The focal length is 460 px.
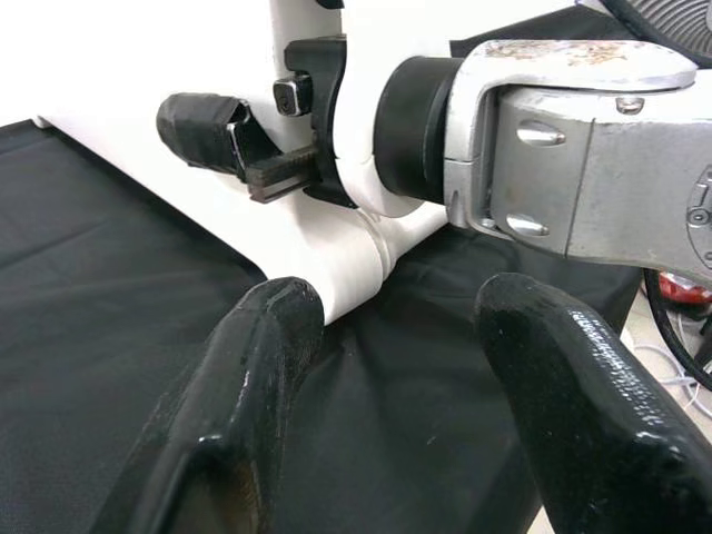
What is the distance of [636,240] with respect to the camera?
0.116m

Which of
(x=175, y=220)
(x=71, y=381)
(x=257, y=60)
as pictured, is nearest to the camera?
(x=257, y=60)

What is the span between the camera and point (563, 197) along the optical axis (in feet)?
0.389

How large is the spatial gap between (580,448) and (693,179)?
0.077 metres

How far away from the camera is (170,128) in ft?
0.599

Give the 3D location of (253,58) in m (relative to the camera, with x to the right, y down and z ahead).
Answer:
(-0.038, -0.076, 0.165)

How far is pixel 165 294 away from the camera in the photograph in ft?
0.857

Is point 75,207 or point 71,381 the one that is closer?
point 71,381

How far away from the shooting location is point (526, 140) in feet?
0.390

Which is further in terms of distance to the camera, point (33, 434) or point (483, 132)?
point (33, 434)

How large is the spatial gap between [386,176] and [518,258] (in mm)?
159

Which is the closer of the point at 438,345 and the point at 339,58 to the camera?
the point at 339,58

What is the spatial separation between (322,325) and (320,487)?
0.092m

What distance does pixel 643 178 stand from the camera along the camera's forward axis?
108 mm

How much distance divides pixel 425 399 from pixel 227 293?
126 mm

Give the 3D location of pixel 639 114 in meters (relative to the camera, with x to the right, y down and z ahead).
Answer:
(0.064, -0.035, 0.104)

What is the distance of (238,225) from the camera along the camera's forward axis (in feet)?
0.817

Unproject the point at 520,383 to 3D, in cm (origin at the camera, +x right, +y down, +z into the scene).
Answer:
(2.9, 2.1, 8.1)

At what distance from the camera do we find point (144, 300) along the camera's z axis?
0.848ft

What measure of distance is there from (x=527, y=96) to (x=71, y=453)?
214 mm

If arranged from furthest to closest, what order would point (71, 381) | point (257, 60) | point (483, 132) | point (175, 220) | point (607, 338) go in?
point (175, 220), point (71, 381), point (257, 60), point (483, 132), point (607, 338)

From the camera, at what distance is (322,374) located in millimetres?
211

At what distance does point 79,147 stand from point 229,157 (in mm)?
382
